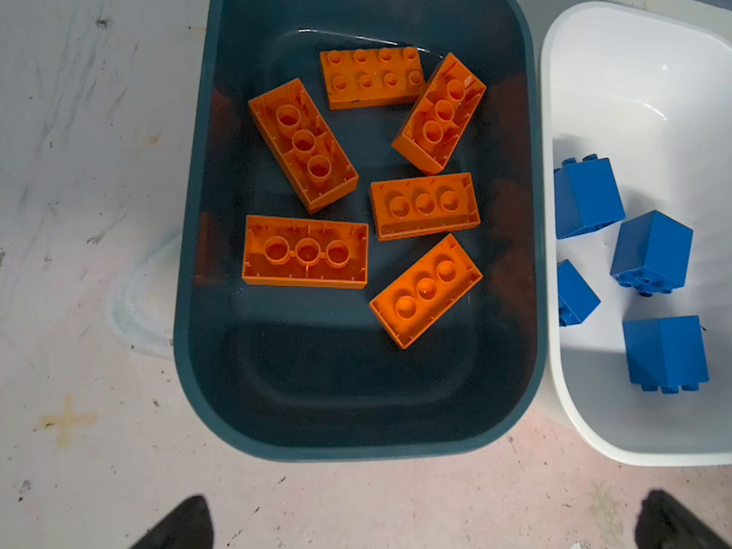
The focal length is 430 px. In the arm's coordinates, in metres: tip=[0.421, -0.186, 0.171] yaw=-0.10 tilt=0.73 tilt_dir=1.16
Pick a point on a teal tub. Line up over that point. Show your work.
Teal tub: pixel (343, 373)
Spot straight below the gripper: (358, 435)
Gap right in the image ~ -0.001 m
Gap up in the image ~ 0.023 m
Image right, in the arm's axes = (cos(yaw), sin(yaw)) = (cos(-0.10), sin(-0.10)) = (0.995, -0.100)
Image up, in the arm's axes = (-sin(yaw), cos(yaw)) = (0.100, 0.995)
Move = gap right * image right + gap up * image up = -0.001 * (0.995, -0.100) + 0.023 * (0.100, 0.995) = (0.001, 0.023) m
New position = tip + move = (0.421, -0.186) + (0.001, 0.023) = (0.422, -0.163) m
Length of the move = sqrt(0.001**2 + 0.023**2) = 0.023 m
Lined up already (within 0.02 m)? 0.023 >= 0.02, so no
